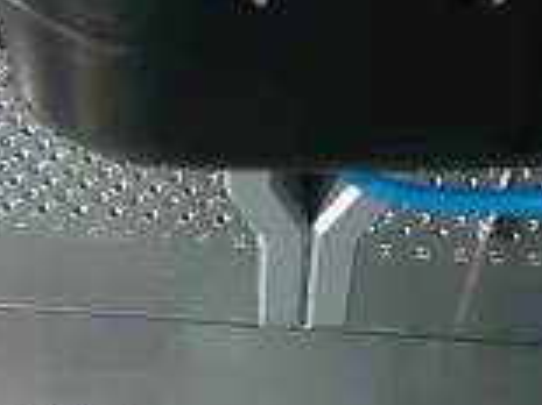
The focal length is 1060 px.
true distance the spot at pixel <40, 204> to the spot at pixel <187, 382>: 6 inches
depth of the spot at pixel <421, 239>: 23 inches
the spot at pixel <68, 354> distance from the spot at pixel <505, 256>: 9 inches
the spot at pixel <512, 315> depth value: 22 inches
the spot at pixel <505, 256> depth: 23 inches
the spot at pixel <40, 204> camera distance: 23 inches
the spot at pixel <68, 354> camera range: 20 inches
